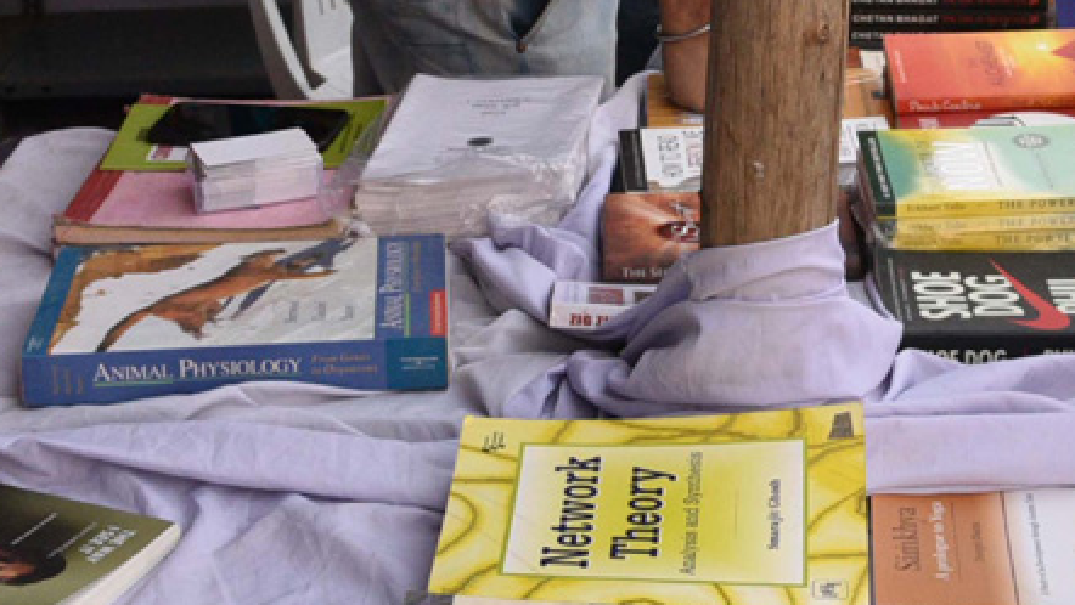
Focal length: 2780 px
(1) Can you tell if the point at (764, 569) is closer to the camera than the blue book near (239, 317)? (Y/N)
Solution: Y.
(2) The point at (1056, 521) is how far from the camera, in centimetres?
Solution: It's roughly 141 cm from the lens.
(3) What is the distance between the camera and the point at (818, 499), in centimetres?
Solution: 141 cm or so.
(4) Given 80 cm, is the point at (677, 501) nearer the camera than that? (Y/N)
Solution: N.
